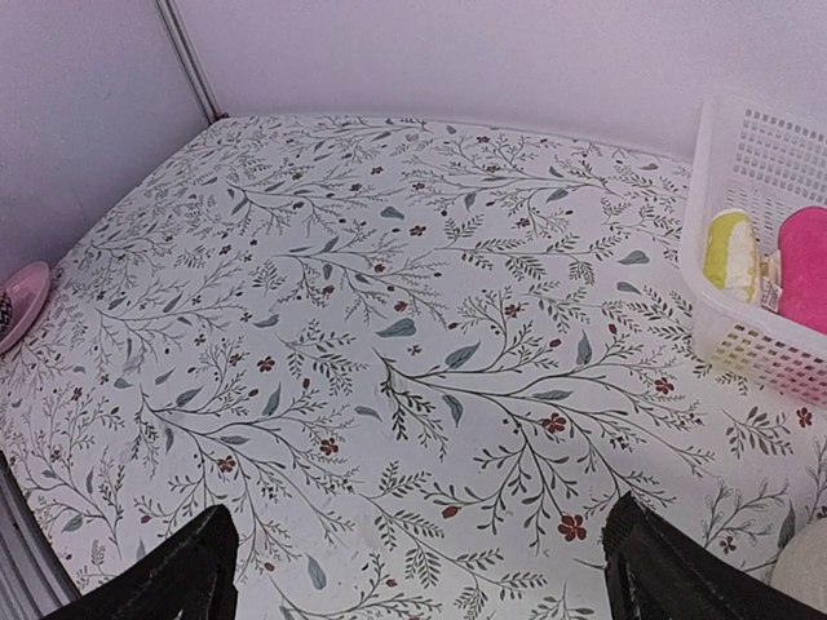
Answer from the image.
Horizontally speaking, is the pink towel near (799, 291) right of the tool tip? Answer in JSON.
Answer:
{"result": true}
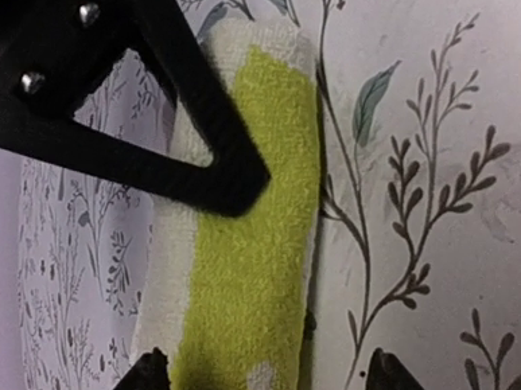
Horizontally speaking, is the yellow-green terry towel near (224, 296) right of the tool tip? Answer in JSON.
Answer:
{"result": false}
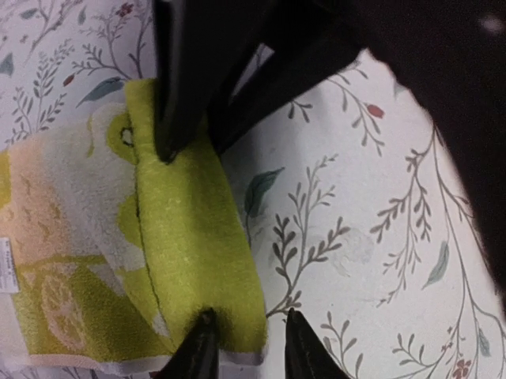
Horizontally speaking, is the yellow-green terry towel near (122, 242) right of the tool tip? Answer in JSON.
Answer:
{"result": false}
